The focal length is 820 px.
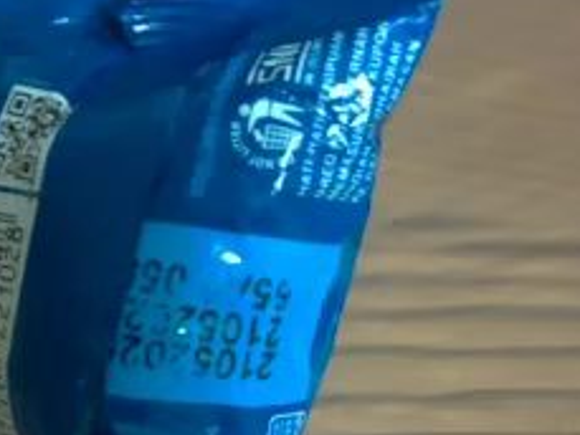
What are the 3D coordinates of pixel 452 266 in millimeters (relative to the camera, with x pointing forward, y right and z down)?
(201, 37, 12)

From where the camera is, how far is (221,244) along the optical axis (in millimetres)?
82

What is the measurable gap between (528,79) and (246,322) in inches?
5.75

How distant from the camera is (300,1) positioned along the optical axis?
0.315 ft

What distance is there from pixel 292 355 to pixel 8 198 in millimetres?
38

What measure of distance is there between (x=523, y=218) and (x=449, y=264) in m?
0.02

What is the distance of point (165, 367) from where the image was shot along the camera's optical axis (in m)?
0.08

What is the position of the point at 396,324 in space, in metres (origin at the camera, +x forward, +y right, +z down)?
(0.195, 0.024, 0.025)

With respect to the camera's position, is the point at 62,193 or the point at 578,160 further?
the point at 578,160

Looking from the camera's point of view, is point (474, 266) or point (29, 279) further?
point (474, 266)

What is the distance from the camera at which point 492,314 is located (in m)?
0.20

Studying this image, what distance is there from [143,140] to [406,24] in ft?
0.10

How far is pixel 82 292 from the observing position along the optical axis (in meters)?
0.08

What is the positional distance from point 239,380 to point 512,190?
0.14 m

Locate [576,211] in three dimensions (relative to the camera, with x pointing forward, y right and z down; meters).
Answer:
(0.214, 0.068, -0.001)

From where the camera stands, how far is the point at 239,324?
0.08m

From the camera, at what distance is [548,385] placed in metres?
0.21

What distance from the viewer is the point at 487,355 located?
0.20 m

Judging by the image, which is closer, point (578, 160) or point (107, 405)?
point (107, 405)

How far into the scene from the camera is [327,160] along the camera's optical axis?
87 millimetres

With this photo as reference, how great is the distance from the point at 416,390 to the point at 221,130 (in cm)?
12.9
